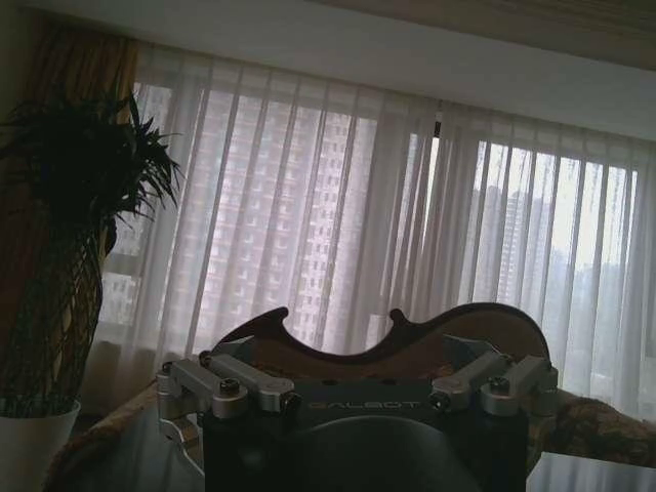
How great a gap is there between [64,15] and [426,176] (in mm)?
2272

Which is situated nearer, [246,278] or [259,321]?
[259,321]

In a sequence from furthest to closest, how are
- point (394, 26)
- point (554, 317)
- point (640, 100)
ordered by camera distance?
point (554, 317) > point (640, 100) > point (394, 26)

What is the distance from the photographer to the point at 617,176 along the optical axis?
2.725 meters

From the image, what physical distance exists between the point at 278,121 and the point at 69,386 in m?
1.805

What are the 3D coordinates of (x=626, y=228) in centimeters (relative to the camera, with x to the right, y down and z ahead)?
(199.7, -14.6, 270.0)

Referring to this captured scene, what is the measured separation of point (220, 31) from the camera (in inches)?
82.17

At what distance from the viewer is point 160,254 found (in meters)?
2.426

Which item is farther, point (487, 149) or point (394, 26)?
point (487, 149)

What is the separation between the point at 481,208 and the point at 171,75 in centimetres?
213.7

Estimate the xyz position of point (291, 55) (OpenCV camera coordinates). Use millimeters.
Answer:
(-213, -1080, 2244)

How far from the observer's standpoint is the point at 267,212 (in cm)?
249.4

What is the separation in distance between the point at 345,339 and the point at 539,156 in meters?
1.771

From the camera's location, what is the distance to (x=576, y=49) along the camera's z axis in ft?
5.845

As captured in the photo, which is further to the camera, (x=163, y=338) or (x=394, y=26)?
(x=163, y=338)

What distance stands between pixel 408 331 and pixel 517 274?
1.098 metres

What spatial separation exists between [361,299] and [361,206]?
0.584 meters

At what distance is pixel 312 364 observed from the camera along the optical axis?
1831mm

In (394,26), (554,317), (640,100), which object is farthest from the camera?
(554,317)

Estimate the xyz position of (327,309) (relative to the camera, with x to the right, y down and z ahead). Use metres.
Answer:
(-0.015, 0.363, 2.489)

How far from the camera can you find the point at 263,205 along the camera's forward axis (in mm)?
2494

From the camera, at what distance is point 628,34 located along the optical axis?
5.860 ft

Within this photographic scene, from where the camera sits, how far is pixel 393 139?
2600 mm
